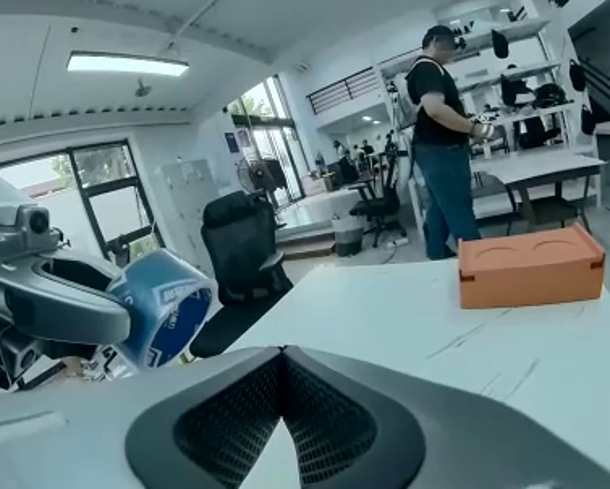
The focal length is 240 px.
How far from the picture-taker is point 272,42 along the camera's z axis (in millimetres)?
2686

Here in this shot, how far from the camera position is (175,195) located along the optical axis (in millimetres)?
3126

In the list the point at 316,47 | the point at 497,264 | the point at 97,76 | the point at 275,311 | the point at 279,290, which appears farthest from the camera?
the point at 316,47

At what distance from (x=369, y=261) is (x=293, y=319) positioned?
2.022 m

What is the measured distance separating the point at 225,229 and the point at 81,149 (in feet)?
10.199

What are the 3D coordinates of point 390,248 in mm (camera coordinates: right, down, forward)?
(922, 48, 2570)

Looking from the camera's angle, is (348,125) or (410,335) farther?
(348,125)

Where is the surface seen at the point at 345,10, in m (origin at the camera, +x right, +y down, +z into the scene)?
(0.561, -2.922, 2.314)

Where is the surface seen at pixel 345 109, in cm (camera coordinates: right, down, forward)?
(97.4, -312.5, 518.8)

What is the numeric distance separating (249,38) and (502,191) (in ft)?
11.728

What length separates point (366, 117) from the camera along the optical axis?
5255 mm

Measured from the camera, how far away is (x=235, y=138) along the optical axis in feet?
15.922

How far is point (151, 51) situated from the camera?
6.058 feet

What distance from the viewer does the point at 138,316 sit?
12.7 cm

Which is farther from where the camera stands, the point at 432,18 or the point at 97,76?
the point at 432,18

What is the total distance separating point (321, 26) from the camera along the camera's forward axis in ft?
8.528

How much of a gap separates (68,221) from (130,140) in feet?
5.058

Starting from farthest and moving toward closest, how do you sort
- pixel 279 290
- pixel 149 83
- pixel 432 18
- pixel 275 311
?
pixel 432 18, pixel 149 83, pixel 279 290, pixel 275 311

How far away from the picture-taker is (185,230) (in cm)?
323.0

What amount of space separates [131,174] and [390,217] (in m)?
3.899

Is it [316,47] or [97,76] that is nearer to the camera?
[97,76]

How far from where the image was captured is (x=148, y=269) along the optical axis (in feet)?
0.474

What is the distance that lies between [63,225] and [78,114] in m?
1.516
